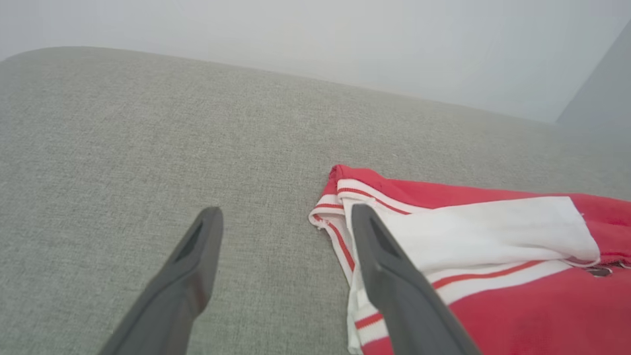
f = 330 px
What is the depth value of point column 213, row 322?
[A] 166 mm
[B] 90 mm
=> A
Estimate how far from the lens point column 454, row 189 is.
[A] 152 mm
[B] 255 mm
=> B
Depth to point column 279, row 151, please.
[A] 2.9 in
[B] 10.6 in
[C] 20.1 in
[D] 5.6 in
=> B
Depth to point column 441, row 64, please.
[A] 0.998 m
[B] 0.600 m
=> B
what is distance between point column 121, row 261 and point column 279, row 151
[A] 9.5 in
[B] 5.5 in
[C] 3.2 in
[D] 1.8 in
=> B
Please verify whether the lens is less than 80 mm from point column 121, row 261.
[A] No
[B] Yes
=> A
